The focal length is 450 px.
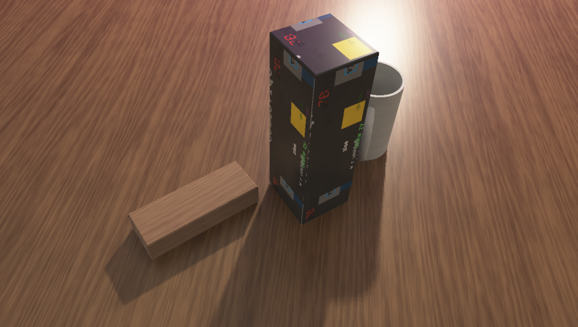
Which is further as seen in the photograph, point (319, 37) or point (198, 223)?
point (198, 223)

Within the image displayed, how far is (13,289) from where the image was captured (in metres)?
0.422

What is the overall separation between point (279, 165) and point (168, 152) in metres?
0.154

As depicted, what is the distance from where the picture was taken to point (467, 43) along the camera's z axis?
72.3 centimetres

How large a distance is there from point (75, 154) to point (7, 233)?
11.6 cm

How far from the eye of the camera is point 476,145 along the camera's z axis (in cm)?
56.9

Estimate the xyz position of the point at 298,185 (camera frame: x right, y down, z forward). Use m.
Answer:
(0.010, 0.022, 0.444)

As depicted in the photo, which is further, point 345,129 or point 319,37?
point 345,129

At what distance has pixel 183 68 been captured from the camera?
655 mm

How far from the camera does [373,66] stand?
0.365 meters

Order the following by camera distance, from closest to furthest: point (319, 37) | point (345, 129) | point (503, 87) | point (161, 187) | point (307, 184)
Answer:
point (319, 37) < point (345, 129) < point (307, 184) < point (161, 187) < point (503, 87)

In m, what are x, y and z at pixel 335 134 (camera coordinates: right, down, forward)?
(0.041, -0.026, 0.400)

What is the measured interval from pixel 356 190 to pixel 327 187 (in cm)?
7.0

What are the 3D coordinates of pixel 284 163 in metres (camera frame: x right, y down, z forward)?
(-0.004, 0.000, 0.454)

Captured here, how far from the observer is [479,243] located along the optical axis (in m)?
0.472

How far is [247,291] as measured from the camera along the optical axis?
1.407 feet

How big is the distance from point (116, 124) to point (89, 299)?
23.7 cm

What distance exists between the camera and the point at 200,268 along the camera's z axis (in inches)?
17.43

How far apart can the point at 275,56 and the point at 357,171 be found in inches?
8.11

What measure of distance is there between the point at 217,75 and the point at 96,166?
0.215 m

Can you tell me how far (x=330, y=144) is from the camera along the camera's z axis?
406 mm

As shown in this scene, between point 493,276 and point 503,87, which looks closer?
point 493,276

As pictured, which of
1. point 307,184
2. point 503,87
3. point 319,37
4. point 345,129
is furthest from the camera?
point 503,87
